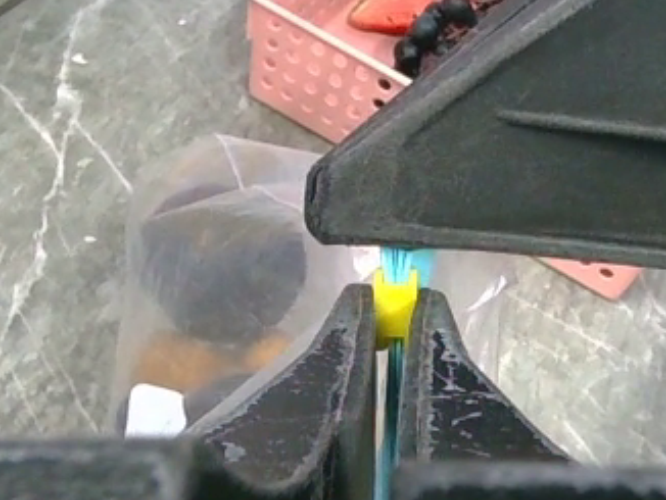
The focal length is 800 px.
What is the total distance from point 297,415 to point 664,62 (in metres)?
0.096

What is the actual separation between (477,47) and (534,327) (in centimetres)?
33.9

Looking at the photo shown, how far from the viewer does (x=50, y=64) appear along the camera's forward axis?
508 mm

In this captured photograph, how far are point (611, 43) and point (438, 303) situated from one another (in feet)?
0.181

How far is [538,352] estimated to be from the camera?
443 mm

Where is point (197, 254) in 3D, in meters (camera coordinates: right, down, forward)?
(-0.071, 0.002, 0.439)

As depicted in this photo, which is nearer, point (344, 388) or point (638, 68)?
point (344, 388)

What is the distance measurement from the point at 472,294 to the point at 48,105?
10.72 inches

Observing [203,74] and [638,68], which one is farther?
[203,74]

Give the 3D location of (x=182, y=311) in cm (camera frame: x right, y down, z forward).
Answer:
(-7.5, 3.1, 42.1)

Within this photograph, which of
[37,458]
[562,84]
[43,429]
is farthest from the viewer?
[43,429]

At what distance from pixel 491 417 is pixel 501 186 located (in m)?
0.057

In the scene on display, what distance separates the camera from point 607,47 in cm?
13.5

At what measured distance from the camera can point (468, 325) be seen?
1.460 feet

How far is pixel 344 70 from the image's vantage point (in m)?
0.454

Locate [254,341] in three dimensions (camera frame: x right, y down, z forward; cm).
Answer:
(-3.9, 4.6, 41.7)

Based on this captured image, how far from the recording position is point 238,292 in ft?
1.411

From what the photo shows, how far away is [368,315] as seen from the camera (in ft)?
0.440

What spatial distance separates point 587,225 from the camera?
141 mm

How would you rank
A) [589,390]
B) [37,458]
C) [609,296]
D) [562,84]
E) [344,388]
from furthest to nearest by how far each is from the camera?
[609,296]
[589,390]
[562,84]
[344,388]
[37,458]

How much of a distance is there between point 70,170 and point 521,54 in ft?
1.227

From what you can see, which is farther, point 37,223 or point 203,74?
point 203,74

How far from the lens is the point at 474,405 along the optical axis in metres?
0.093
